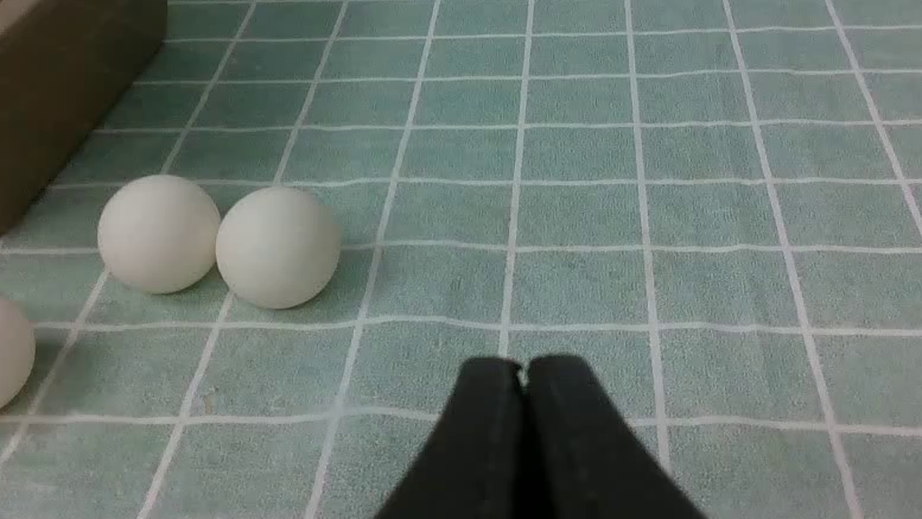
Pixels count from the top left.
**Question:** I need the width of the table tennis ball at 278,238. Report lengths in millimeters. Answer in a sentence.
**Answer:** The width of the table tennis ball at 278,238 is 39 millimeters.

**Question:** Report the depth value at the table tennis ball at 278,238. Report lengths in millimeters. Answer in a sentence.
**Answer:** The camera sees the table tennis ball at 278,238 at a depth of 344 millimeters.

